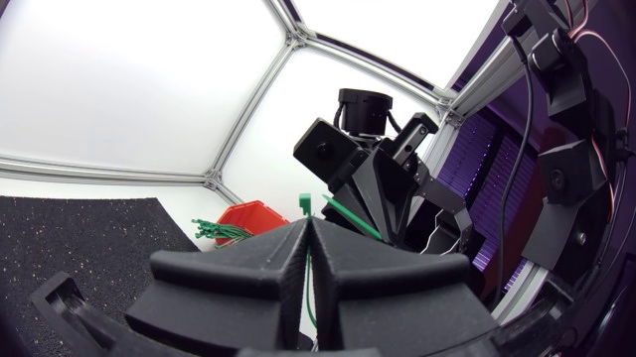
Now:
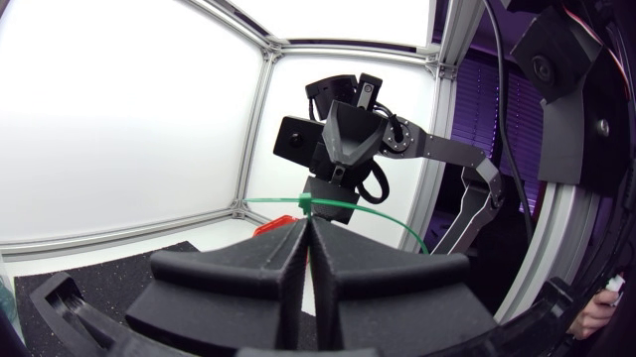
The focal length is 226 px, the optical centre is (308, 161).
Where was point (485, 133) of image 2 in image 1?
[462, 181]
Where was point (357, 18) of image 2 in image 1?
[392, 40]
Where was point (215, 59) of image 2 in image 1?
[241, 27]
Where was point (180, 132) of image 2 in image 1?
[182, 87]
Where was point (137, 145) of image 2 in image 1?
[137, 86]
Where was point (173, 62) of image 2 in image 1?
[201, 16]
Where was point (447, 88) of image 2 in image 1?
[448, 133]
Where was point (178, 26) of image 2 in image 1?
out of view
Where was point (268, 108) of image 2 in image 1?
[273, 91]
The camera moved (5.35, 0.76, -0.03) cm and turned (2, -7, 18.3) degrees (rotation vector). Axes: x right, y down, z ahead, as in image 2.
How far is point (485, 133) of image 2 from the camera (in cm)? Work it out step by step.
Same point in image 1: (462, 181)
Lens distortion: too large to triangulate
Depth by eye ≈ 195.9 cm
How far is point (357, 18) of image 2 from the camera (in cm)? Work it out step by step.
Same point in image 1: (392, 40)
Lens distortion: too large to triangulate
Depth by eye ≈ 58.5 cm
